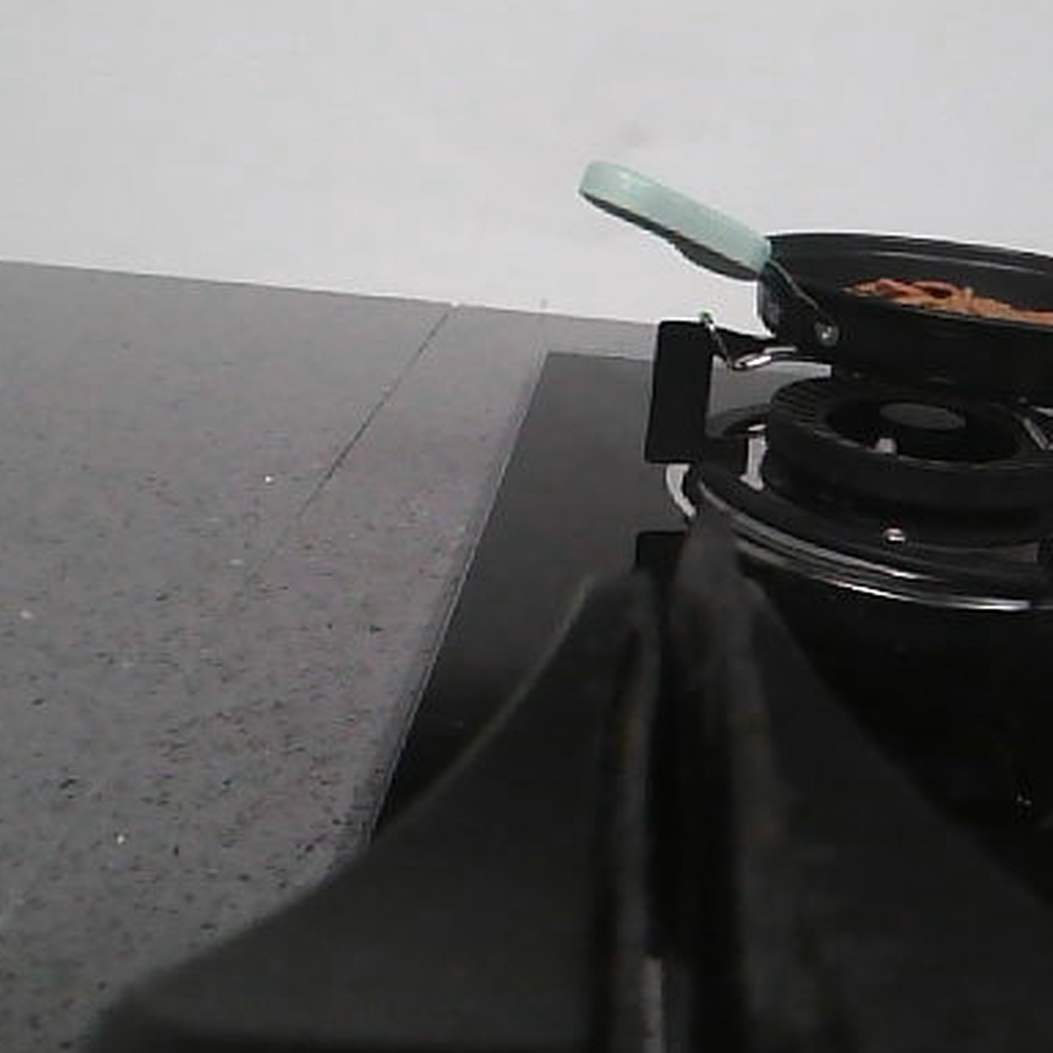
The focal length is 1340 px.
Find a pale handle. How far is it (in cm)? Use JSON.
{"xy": [670, 218], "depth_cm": 38.3}
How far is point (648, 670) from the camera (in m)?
0.110
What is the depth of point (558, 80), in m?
0.708
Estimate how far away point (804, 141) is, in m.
0.720
